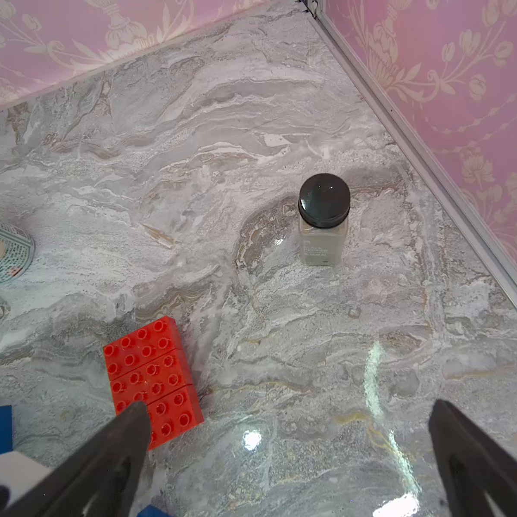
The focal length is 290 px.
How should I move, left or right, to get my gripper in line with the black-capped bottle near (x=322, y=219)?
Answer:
Right.
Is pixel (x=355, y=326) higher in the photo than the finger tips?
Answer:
Yes.
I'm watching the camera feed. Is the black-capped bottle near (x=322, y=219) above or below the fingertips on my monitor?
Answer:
Above.
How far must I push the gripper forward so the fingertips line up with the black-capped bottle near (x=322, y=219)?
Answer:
Approximately 154 mm.
